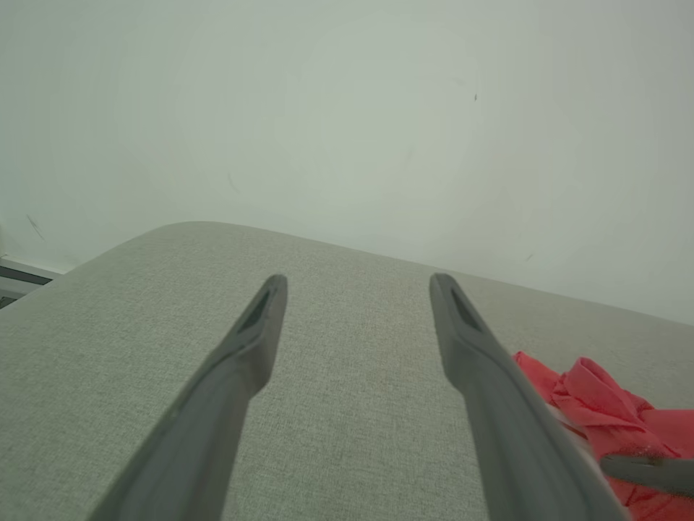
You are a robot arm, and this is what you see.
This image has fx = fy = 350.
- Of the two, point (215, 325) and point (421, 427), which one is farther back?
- point (215, 325)
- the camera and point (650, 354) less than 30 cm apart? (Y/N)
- N
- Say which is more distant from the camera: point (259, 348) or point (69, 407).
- point (69, 407)
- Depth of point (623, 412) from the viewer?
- approximately 23.6 cm
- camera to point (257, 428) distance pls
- approximately 22.4 cm
